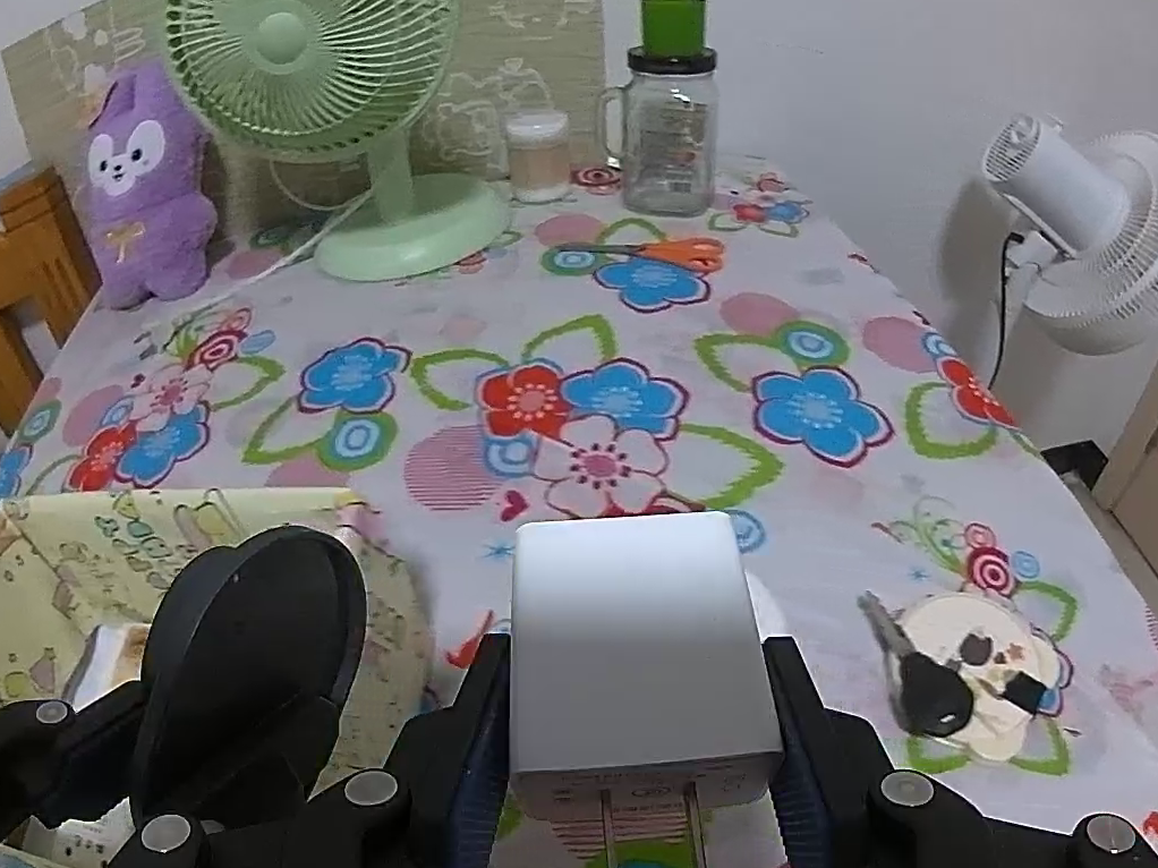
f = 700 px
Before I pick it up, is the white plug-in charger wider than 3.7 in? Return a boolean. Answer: false
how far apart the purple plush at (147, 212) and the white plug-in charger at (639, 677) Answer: 23.8 in
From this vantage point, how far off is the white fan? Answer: 23.0 in
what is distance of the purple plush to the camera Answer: 17.9 in
